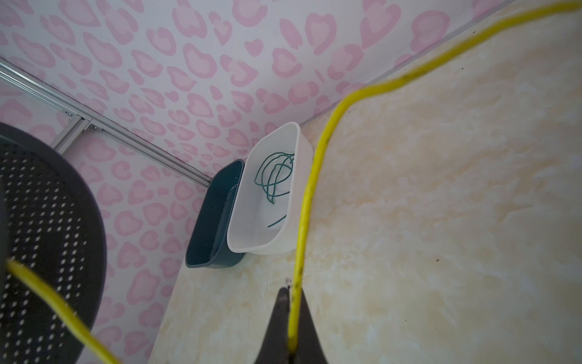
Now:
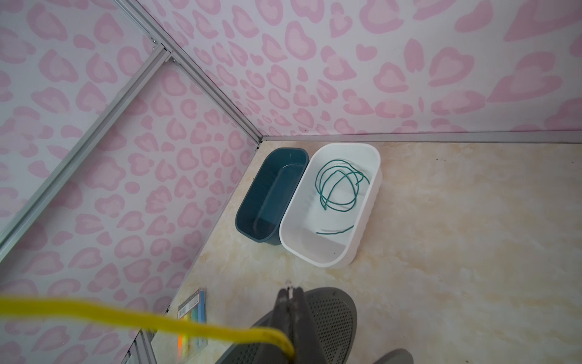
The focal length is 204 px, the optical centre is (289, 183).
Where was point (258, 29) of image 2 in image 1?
[161, 64]
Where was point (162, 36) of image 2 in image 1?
[78, 109]
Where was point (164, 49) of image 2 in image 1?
[81, 119]
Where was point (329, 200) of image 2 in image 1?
[275, 194]
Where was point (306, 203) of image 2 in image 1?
[254, 205]
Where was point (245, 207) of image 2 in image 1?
[193, 240]
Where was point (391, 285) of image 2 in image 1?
[347, 234]
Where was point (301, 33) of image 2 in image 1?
[197, 52]
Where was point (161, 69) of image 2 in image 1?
[81, 137]
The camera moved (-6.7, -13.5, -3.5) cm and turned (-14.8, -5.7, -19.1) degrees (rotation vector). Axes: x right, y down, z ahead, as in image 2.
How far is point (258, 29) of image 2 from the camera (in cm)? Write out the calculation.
Match in image 1: (161, 64)
Lens distortion: small, but non-square pixels can throw off triangulation
Depth by eye ≈ 43.1 cm
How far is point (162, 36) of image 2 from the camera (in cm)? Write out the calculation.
Match in image 1: (78, 109)
Lens distortion: small, but non-square pixels can throw off triangulation
Depth by eye ≈ 57.3 cm
